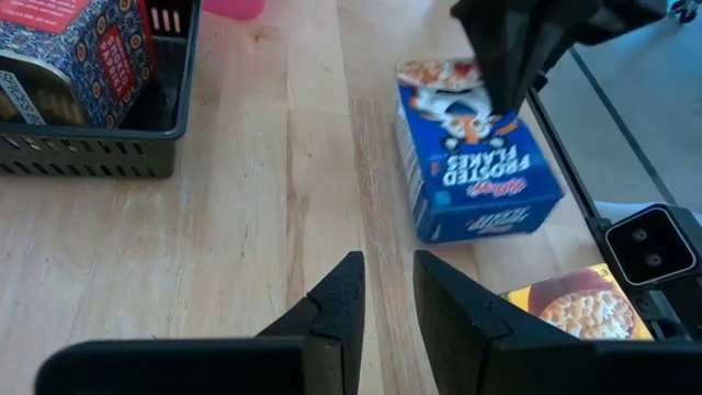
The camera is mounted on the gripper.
(1) Camera view: the yellow box @ (578, 301) left or right of the gripper? Reply in plain English.
Solution: Confirmed: right.
(2) How far does the hand have to reach forward to get level with the yellow box @ (578, 301)? Reply in plain English.
Solution: 0.055m forward.
(3) Is the robot's tool lined up with the blue box @ (484, 187), allowing 0.029m of error?
Solution: nope
(4) lateral offset of the patterned box @ (77, 49) from the gripper fingers? Reply in plain English.
Solution: Just about 0.133m left.
(5) If the gripper moves 0.031m in the direction it points, is it still short of the patterned box @ (77, 49), or not?
Solution: yep
